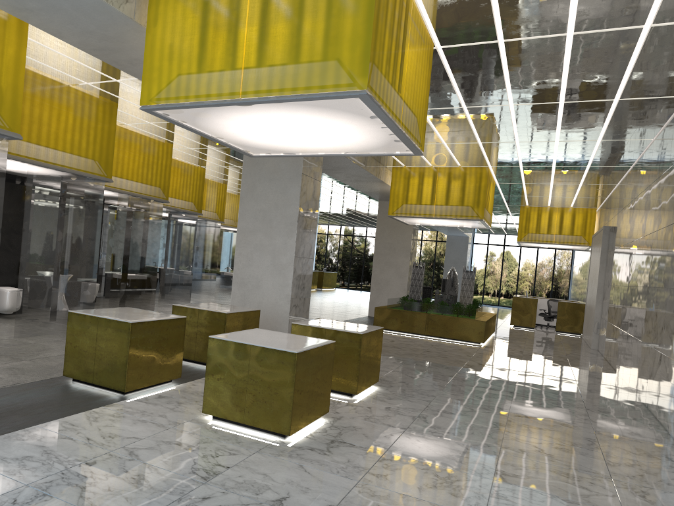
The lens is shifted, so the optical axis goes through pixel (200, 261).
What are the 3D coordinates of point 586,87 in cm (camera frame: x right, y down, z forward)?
(706, -317, 1026)

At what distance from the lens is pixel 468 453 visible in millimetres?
7254

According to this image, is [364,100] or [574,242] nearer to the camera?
[364,100]

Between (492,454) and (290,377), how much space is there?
288cm

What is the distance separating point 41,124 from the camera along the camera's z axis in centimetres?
1241

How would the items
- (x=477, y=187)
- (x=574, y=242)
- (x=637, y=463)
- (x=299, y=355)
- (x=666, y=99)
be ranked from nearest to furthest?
1. (x=299, y=355)
2. (x=637, y=463)
3. (x=666, y=99)
4. (x=477, y=187)
5. (x=574, y=242)

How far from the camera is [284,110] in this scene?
707cm

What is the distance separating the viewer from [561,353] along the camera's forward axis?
61.1ft

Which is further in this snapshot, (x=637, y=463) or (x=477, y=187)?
(x=477, y=187)

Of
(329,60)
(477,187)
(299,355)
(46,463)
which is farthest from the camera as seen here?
(477,187)

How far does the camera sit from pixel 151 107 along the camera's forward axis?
7506 mm

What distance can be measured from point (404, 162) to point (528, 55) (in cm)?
1004

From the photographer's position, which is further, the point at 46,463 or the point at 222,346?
the point at 222,346

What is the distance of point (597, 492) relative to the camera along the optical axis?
6296 millimetres

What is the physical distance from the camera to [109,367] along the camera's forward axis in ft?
27.9

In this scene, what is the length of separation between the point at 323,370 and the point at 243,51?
4.39m

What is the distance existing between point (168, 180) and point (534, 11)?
43.2 feet

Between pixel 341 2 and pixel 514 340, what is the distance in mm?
19313

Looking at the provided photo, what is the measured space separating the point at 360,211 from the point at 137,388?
31.8 meters

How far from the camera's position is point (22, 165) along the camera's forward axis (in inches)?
524

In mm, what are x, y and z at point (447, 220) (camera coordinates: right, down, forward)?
(8651, -1438, 19630)

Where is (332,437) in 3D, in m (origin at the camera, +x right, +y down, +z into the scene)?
(1.74, 2.32, 7.43)

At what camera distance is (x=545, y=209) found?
88.0ft
